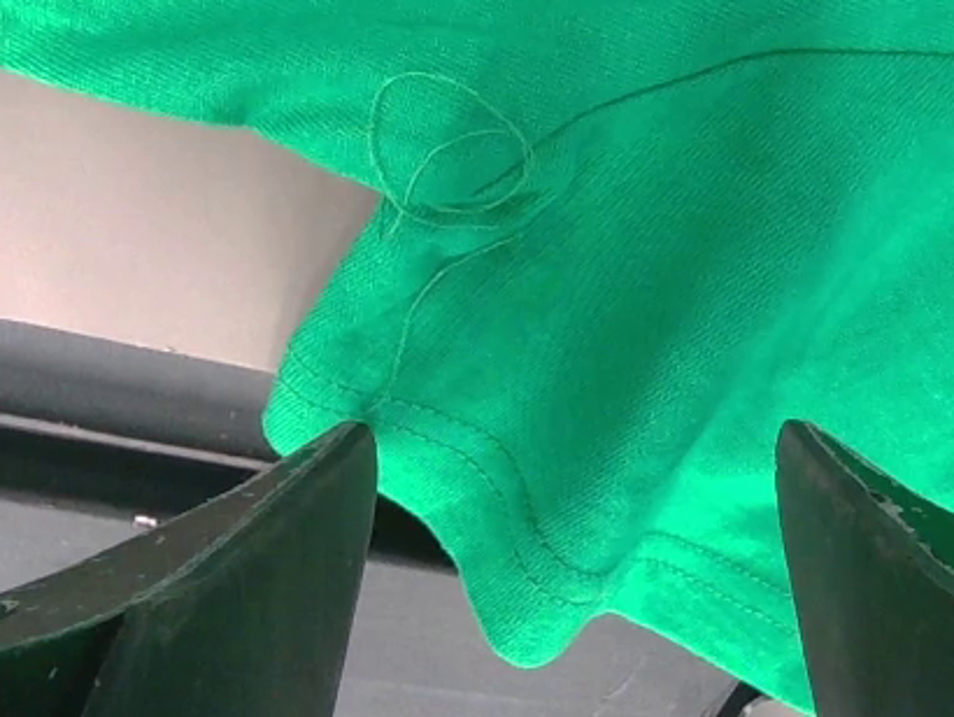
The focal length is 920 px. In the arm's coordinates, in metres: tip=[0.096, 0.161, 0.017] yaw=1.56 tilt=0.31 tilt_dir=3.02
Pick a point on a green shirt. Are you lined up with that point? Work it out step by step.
Green shirt: at (552, 562)
Spot straight below the gripper: (575, 438)
Error right in the picture ≈ -0.004 m
Error up in the picture ≈ -0.017 m
Picture right, in the arm's axes = (cos(yaw), sin(yaw)) = (cos(1.56), sin(1.56)) = (0.011, 1.000)
Picture up, in the arm's axes = (-sin(yaw), cos(yaw)) = (-1.000, 0.011)
Move = error right · picture right + error up · picture up = -0.004 · (0.011, 1.000) + (-0.017) · (-1.000, 0.011) = (0.017, -0.004) m
New position = tip + move = (0.096, 0.161) + (0.017, -0.004) = (0.113, 0.157) m
Distance to move = √(0.017² + (-0.004)²) = 0.017 m
Lined up (within 0.02 m)? 0.017 < 0.02, so yes
